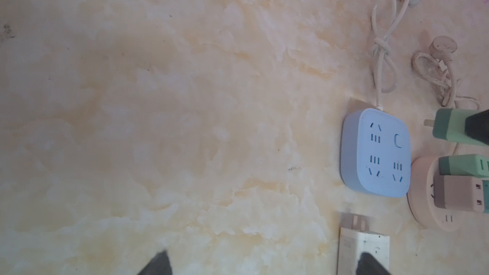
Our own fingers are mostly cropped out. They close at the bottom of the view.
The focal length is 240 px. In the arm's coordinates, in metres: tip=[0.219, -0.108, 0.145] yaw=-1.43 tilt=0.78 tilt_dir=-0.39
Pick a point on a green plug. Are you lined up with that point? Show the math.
Green plug: at (451, 127)
Going straight down, the gripper lands at: (188, 218)
Gap right in the picture ≈ 0.197 m
Gap up in the picture ≈ 0.071 m
Picture right, in the arm's axes = (cos(yaw), sin(yaw)) = (cos(-1.43), sin(-1.43)) = (0.140, -0.990)
Picture up, in the arm's axes = (-sin(yaw), cos(yaw)) = (0.990, 0.140)
Move = gap right × picture right + gap up × picture up = 0.197 × (0.140, -0.990) + 0.071 × (0.990, 0.140) = (0.098, -0.185) m
Goal = tip + move = (0.219, -0.108) + (0.098, -0.185) = (0.317, -0.293) m
Distance to move = √(0.098² + (-0.185)²) = 0.209 m
Lined up (within 0.02 m)? 0.209 ≥ 0.02, so no
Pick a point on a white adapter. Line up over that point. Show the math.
White adapter: at (347, 259)
Going straight down, the gripper lands at: (188, 218)
Gap right in the picture ≈ 0.171 m
Gap up in the picture ≈ -0.052 m
Picture right, in the arm's axes = (cos(yaw), sin(yaw)) = (cos(-1.43), sin(-1.43)) = (0.140, -0.990)
Picture up, in the arm's axes = (-sin(yaw), cos(yaw)) = (0.990, 0.140)
Move = gap right × picture right + gap up × picture up = 0.171 × (0.140, -0.990) + (-0.052) × (0.990, 0.140) = (-0.028, -0.177) m
Goal = tip + move = (0.219, -0.108) + (-0.028, -0.177) = (0.191, -0.285) m
Distance to move = √((-0.028)² + (-0.177)²) = 0.179 m
Lined up before moving (within 0.02 m)? 0.179 ≥ 0.02, so no
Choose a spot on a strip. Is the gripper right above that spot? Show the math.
Strip: at (375, 152)
Going straight down, the gripper lands at: (188, 218)
Gap right in the picture ≈ 0.212 m
Gap up in the picture ≈ 0.060 m
Picture right, in the arm's axes = (cos(yaw), sin(yaw)) = (cos(-1.43), sin(-1.43)) = (0.140, -0.990)
Picture up, in the arm's axes = (-sin(yaw), cos(yaw)) = (0.990, 0.140)
Move = gap right × picture right + gap up × picture up = 0.212 × (0.140, -0.990) + 0.060 × (0.990, 0.140) = (0.089, -0.201) m
Goal = tip + move = (0.219, -0.108) + (0.089, -0.201) = (0.308, -0.309) m
Distance to move = √(0.089² + (-0.201)²) = 0.220 m
Lined up (within 0.02 m)? 0.220 ≥ 0.02, so no
